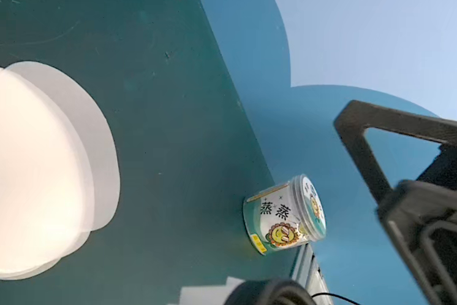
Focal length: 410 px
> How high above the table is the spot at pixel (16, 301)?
0.0 inches
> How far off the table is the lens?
7.9 inches
